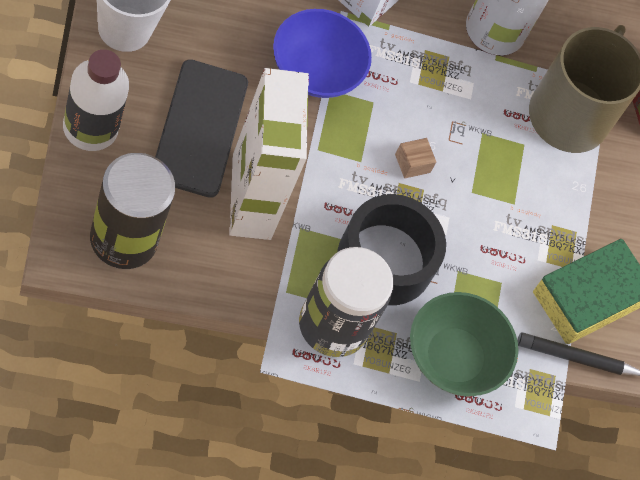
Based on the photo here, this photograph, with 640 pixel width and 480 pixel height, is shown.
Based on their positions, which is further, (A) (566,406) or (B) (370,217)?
(A) (566,406)

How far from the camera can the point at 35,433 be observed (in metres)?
2.632

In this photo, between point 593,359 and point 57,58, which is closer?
point 593,359

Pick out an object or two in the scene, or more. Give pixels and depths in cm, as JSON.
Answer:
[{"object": "bowl", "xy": [464, 344], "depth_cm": 191.3}, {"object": "marker", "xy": [576, 355], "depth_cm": 192.3}]

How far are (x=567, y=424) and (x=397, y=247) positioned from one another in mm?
935

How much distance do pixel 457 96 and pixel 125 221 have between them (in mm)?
430

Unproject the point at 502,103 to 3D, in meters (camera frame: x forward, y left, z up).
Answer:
(2.047, -0.190, 0.142)

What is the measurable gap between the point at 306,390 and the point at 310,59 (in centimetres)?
82.7

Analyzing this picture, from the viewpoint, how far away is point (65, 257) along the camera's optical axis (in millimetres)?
1869

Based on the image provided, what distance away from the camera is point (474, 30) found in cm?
205.3

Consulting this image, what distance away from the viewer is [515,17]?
1.999 meters

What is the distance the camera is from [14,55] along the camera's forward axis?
2872 mm

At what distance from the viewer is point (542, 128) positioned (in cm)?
202.7

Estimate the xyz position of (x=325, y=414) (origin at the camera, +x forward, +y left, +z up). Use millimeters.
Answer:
(2732, -8, -243)

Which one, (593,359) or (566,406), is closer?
(593,359)

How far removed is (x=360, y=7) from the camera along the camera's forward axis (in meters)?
2.038

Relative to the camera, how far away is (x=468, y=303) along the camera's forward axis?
191.0cm

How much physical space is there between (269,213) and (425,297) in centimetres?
18.3
